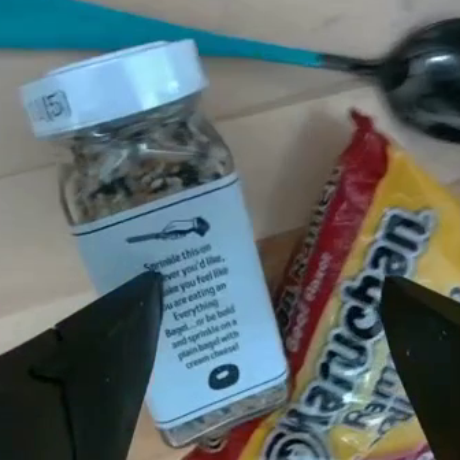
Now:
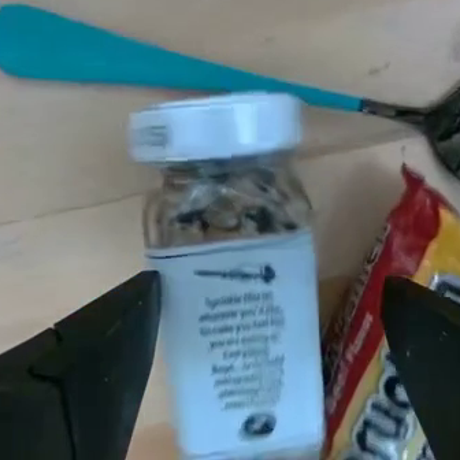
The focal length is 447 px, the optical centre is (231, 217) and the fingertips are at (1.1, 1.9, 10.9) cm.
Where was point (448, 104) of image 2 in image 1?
[398, 54]
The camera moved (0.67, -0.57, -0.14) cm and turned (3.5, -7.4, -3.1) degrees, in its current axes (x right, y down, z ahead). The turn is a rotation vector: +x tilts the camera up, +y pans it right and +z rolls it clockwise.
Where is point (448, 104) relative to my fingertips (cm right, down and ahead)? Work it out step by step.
In image 1: (398, 54)
Lens distortion: small
Corrected for the turn = (398, 54) rotated by (-3.5, 7.4, 3.1) degrees = (472, 87)
Shift in x = 472 - 448 = 24 px
Pixels from centre = 472 - 231 = 241 px
Depth = (focal length · move right - pixels from centre · move ahead) / shift = (447 · 0.67 - 241 · (-0.14)) / 24 = (299.49 - (-33.74)) / 24 = 333.23 / 24 = 13.9 cm
Right of the camera = (x - centre x) · depth / focal length = (448 - 231) · 13.9 / 447 = 6.7 cm
Down from the camera = (y - centre y) · depth / focal length = (104 - 217) · 13.9 / 447 = -3.5 cm
Offset = (right, down, depth) - fingertips = (6.7, -3.5, 13.9) - (1.1, 1.9, 10.9) = (5.6, -5.4, 3.0) cm
Between the fingers? no
